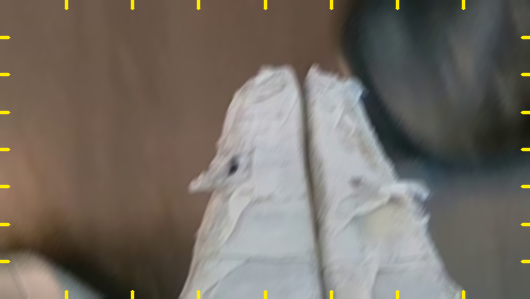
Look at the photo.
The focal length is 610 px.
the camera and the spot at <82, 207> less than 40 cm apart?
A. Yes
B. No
B.
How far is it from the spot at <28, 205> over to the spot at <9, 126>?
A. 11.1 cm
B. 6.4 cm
A.
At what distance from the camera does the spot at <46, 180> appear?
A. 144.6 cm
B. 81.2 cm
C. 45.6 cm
B.
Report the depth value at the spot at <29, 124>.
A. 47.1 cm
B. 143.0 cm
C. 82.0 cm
C.
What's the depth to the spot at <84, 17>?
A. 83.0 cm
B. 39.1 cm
A.
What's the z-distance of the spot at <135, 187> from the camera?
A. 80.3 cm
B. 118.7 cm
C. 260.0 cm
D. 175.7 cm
A.
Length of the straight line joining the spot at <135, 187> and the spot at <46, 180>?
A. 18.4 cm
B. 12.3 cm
B.
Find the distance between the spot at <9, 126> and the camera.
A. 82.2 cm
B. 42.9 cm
A.
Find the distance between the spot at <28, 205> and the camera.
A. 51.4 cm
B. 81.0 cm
B.
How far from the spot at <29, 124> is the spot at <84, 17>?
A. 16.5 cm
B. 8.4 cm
A.
